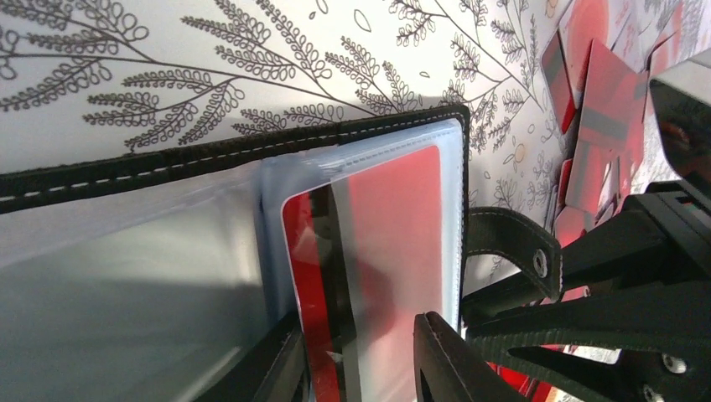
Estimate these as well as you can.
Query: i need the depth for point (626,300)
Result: Depth: 11.8cm.
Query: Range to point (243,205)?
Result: 8.0cm, roughly.
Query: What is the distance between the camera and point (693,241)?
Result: Approximately 12.6cm.
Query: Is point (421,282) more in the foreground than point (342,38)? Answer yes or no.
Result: No
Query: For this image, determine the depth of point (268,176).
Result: Its depth is about 8.2cm.
